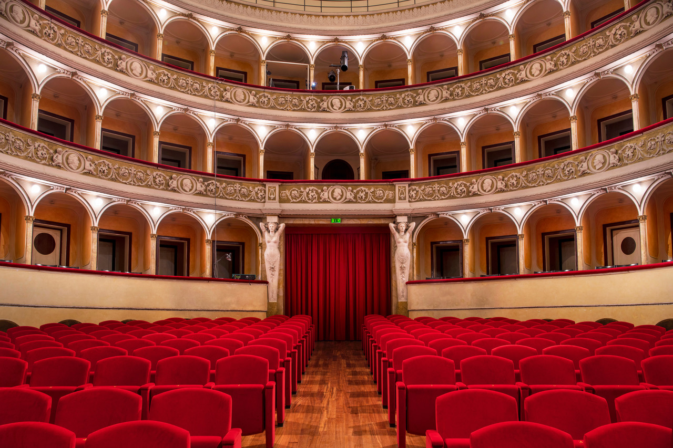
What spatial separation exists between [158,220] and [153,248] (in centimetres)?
86

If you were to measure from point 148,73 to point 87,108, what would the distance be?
2.22 meters

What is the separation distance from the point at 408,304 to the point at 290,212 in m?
4.81

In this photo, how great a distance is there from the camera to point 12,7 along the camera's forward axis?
12.2m

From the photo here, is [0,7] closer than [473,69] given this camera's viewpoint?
Yes

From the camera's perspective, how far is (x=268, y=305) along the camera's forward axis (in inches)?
609

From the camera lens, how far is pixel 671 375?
4.38 metres

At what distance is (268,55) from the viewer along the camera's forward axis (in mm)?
19516

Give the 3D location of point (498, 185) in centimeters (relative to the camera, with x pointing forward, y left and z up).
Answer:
(1549, -498, 120)

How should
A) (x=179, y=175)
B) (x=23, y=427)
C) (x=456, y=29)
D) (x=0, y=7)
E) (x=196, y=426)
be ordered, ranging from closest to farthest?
(x=23, y=427) < (x=196, y=426) < (x=0, y=7) < (x=179, y=175) < (x=456, y=29)

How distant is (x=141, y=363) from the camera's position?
4605mm

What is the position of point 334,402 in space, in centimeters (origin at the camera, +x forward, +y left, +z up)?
(650, 2, -231)

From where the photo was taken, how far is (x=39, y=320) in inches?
406

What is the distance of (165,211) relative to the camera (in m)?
15.2

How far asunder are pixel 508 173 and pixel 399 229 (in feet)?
12.2

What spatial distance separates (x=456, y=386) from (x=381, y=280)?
12.7 metres

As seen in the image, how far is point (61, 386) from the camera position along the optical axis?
4.20 meters

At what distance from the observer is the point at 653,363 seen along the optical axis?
4.50 meters

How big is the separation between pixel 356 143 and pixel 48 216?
33.6ft

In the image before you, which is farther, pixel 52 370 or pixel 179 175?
pixel 179 175

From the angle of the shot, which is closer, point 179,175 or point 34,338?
point 34,338

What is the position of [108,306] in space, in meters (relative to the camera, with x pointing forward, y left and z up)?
(11.90, 5.39, -1.97)

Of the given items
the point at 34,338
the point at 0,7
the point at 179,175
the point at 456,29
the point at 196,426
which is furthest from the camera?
the point at 456,29
